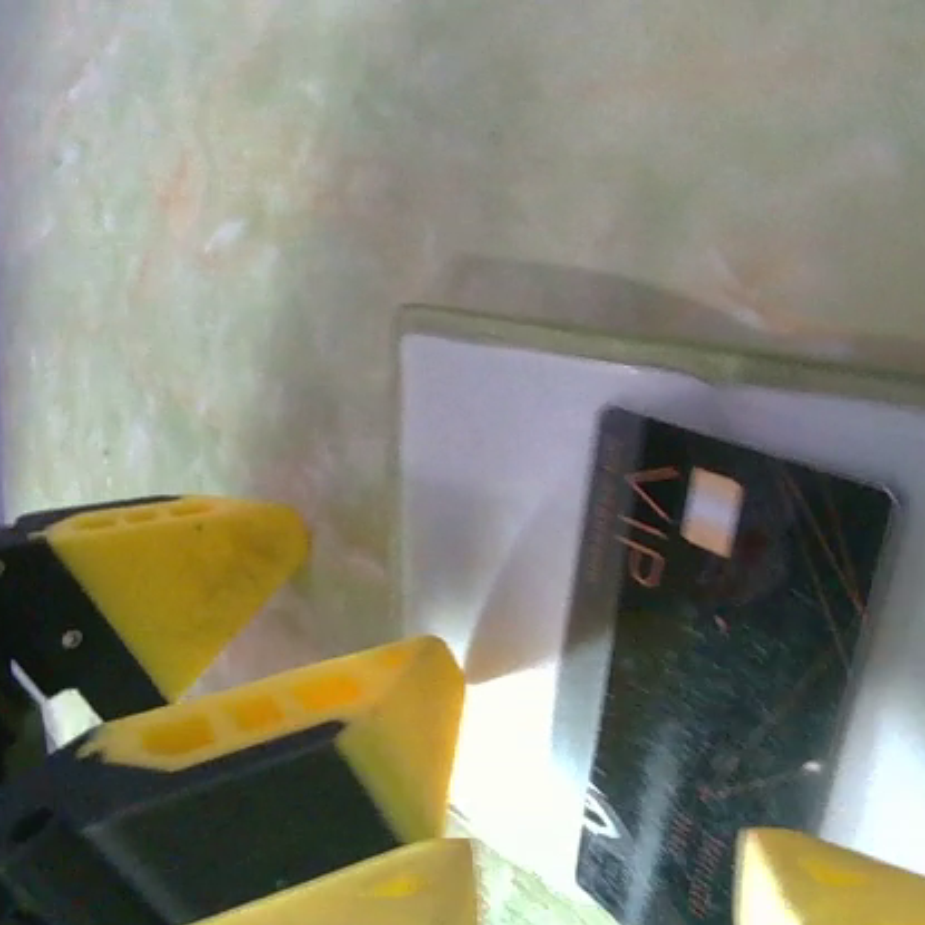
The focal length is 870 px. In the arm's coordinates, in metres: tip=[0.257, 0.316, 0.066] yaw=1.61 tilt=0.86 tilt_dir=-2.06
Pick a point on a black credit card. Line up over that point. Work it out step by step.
Black credit card: pixel (729, 558)
Where the gripper would land: (829, 777)
Offset right in the picture ~ -0.016 m
Offset up in the picture ~ 0.031 m
Picture right, in the arm's axes = (cos(yaw), sin(yaw)) = (cos(1.61), sin(1.61)) = (-0.039, 0.999)
Picture up, in the arm's axes = (-sin(yaw), cos(yaw)) = (-0.999, -0.039)
Move = offset right * picture right + offset up * picture up = -0.016 * (-0.039, 0.999) + 0.031 * (-0.999, -0.039) = (-0.030, -0.017) m
New position = tip + move = (0.257, 0.316) + (-0.030, -0.017) = (0.227, 0.299) m
Distance to move = sqrt((-0.030)**2 + (-0.017)**2) = 0.034 m
Lined up already (within 0.02 m)? 0.034 >= 0.02, so no
